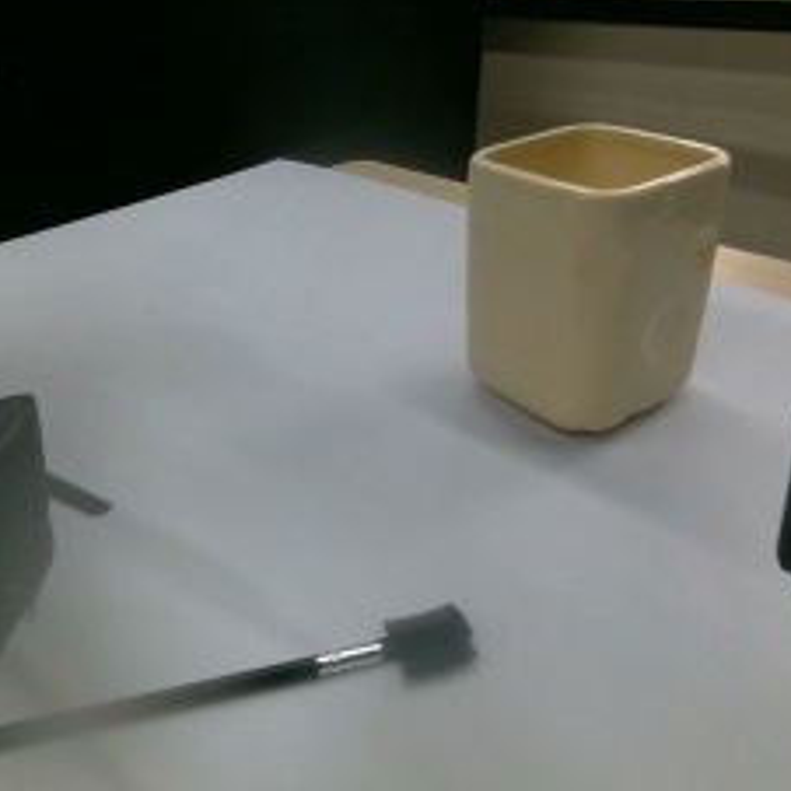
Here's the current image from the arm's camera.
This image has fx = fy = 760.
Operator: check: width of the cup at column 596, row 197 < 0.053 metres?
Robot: nope
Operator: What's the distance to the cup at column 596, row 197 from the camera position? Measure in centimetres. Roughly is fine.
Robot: 27 centimetres
